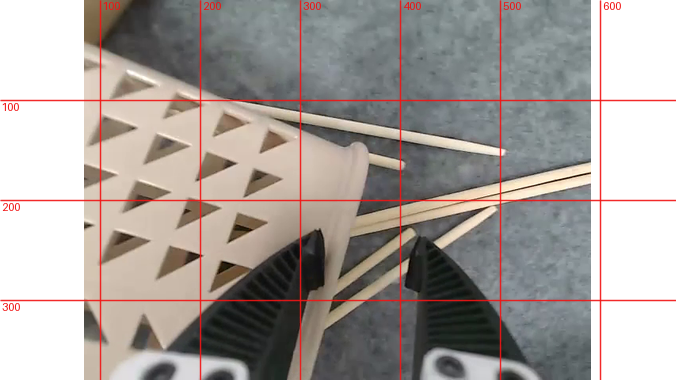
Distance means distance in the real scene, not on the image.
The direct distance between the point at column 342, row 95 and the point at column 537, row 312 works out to 15 centimeters.
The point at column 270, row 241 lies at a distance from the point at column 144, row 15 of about 13 centimeters.
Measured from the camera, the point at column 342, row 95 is 18 centimeters away.
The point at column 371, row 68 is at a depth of 18 centimeters.
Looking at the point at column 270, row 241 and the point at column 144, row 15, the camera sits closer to the point at column 270, row 241.
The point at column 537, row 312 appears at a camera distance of 19 centimeters.
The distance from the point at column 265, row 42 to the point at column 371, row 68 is 5 centimeters.
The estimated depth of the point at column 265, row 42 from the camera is 18 centimeters.
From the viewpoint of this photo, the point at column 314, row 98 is 18 centimeters away.
